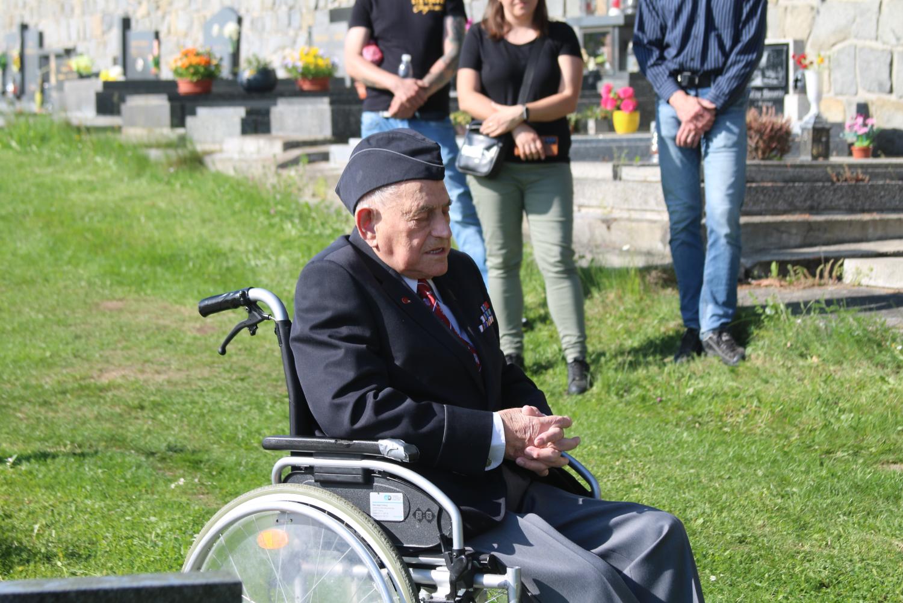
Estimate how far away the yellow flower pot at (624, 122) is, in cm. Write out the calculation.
Opposite edges: (612, 122), (639, 122)
True size: about 29.0 cm
Apparent size = 639 - 612 = 27 px
Focal length: about 1110 px
Depth = focal length * true size / apparent size = 1110 * 29.0 / 27 = 1192.2 cm
